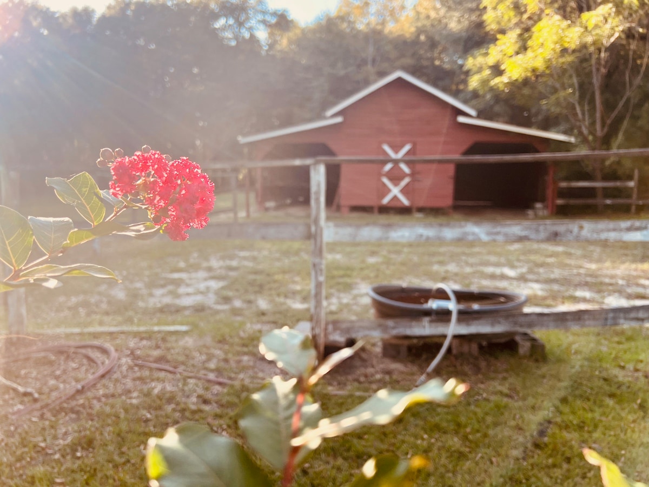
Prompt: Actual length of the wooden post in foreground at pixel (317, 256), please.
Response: 4.3 feet

